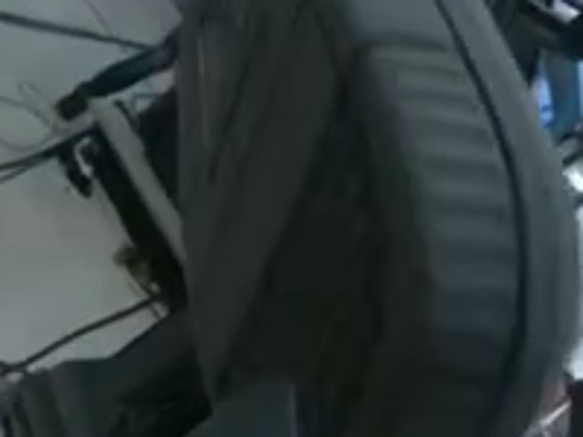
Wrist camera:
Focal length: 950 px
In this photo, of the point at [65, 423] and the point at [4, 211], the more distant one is the point at [4, 211].
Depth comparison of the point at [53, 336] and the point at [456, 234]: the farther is the point at [53, 336].
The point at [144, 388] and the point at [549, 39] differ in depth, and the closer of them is the point at [549, 39].
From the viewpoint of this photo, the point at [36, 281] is 298.8 cm away.
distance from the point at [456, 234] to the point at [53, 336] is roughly 284.3 cm
